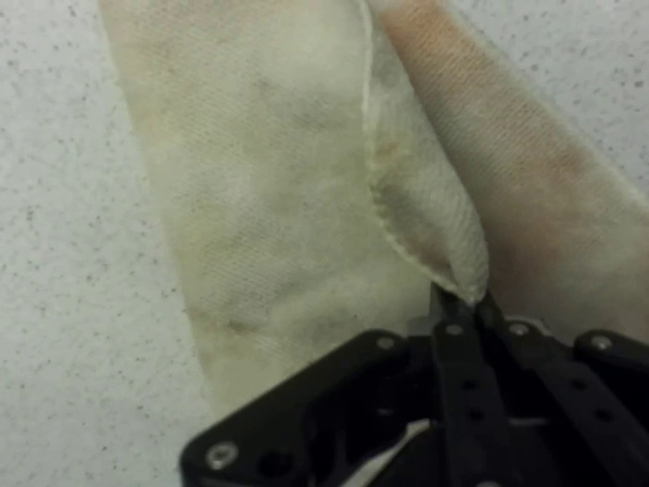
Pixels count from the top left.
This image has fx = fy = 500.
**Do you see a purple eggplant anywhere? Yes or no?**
no

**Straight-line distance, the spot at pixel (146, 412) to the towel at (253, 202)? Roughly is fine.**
approximately 11 cm

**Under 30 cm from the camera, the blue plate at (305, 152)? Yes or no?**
no blue plate in view

